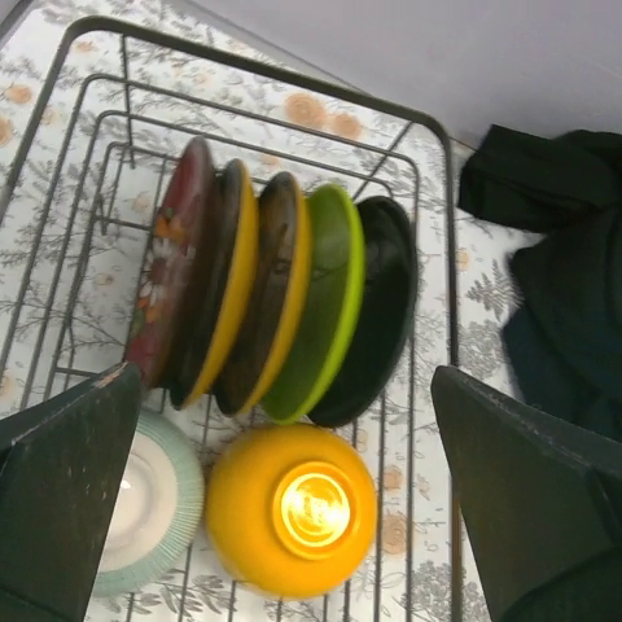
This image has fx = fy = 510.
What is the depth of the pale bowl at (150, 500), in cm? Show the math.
Real size ≈ 8.4 cm
Edges: (137, 588), (179, 431)
Size in pixels = √((179 − 137)² + (588 − 431)²) = 163 px
Depth = focal length × real size / size in pixels = 510 × 8.4 / 163 = 26.3 cm
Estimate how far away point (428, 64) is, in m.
0.460
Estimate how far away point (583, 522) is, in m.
0.073
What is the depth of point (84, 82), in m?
0.372
